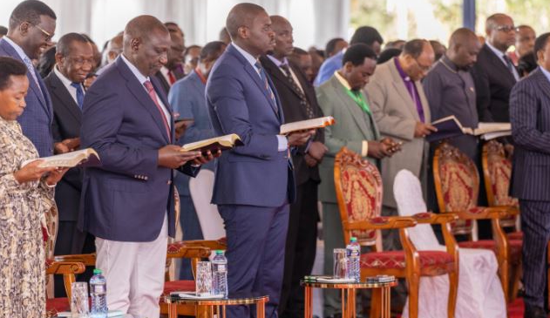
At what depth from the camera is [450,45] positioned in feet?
46.8

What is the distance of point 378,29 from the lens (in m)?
25.6

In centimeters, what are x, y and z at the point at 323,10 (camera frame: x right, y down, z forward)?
(61, -185, 2403)

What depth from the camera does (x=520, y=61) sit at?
53.4 feet

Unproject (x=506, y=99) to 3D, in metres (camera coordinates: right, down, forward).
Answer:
(1.83, -0.47, 15.17)

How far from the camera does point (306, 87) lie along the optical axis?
39.0ft

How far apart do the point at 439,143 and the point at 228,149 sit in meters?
5.15

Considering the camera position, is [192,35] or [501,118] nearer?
[501,118]

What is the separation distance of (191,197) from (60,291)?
1.89 m

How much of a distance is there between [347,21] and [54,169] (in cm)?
1714

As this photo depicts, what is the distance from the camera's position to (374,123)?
1300 cm

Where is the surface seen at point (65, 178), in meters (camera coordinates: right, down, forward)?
(-1.04, 0.10, 9.59)

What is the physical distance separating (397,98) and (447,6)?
509 inches

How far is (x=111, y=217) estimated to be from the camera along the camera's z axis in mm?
8343

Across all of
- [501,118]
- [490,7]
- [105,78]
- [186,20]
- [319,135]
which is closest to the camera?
[105,78]

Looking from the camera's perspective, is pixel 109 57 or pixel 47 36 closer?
pixel 47 36

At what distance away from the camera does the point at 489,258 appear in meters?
13.1

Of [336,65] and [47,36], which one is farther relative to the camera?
[336,65]

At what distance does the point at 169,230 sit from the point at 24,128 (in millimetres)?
817

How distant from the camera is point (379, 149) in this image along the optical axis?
12460mm

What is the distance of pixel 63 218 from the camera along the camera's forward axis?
961 centimetres

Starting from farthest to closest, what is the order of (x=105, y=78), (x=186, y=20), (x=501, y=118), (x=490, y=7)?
(x=490, y=7), (x=186, y=20), (x=501, y=118), (x=105, y=78)

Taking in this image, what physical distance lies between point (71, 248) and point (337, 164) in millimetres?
2913
